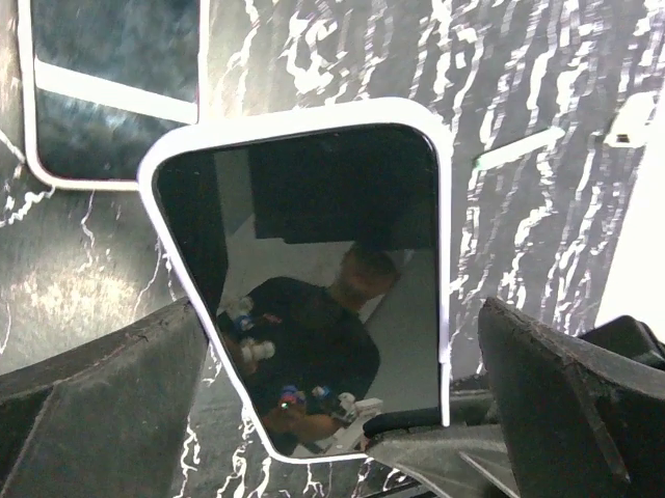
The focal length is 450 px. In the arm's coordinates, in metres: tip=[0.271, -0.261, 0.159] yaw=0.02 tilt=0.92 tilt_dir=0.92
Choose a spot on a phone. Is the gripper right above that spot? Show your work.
Phone: at (302, 280)
Where the gripper would land: (343, 306)
Error right in the picture ≈ -0.023 m
Error up in the picture ≈ 0.015 m
Picture right, in the arm's axes = (cos(yaw), sin(yaw)) = (cos(0.02), sin(0.02)) = (1.000, 0.020)
Picture up, in the arm's axes = (-sin(yaw), cos(yaw)) = (-0.020, 1.000)
Move = error right × picture right + error up × picture up = -0.023 × (1.000, 0.020) + 0.015 × (-0.020, 1.000) = (-0.023, 0.015) m
New position = tip + move = (0.271, -0.261) + (-0.023, 0.015) = (0.248, -0.246) m
Distance to move = √((-0.023)² + 0.015²) = 0.027 m
Lined up (within 0.02 m)? 0.027 ≥ 0.02, so no
